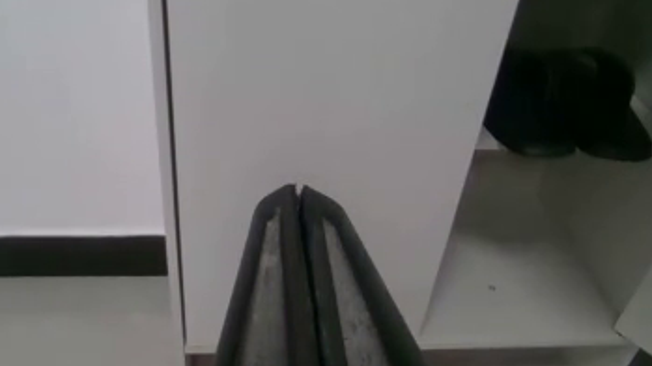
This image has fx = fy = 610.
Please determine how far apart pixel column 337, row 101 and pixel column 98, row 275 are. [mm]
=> 531 millimeters
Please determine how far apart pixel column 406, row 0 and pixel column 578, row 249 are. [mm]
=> 479 millimeters
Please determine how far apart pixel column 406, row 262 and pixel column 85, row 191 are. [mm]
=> 436 millimeters
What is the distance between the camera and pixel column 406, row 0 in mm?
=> 414 millimeters
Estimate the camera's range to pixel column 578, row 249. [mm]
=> 772 millimeters
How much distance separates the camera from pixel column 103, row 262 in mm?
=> 811 millimeters
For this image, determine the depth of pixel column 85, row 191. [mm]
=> 756 millimeters
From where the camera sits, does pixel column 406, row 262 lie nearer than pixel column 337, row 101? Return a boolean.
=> False
